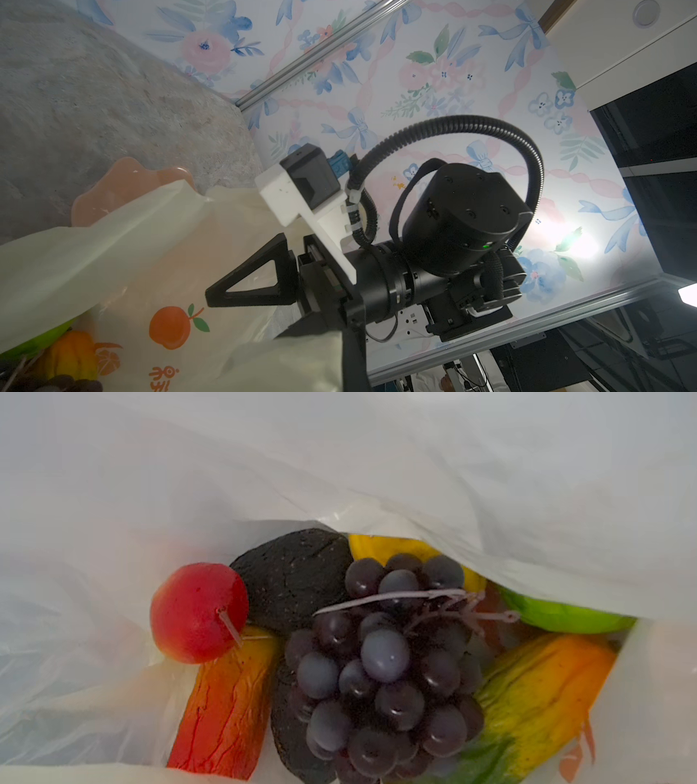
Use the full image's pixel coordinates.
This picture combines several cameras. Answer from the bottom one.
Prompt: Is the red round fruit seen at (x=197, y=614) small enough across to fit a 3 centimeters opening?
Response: no

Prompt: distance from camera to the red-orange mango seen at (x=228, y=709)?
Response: It's 29.7 centimeters away.

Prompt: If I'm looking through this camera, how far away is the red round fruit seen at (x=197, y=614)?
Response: Around 28.4 centimeters.

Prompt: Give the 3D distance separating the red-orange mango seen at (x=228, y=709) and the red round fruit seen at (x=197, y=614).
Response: Roughly 5.3 centimeters in a straight line.

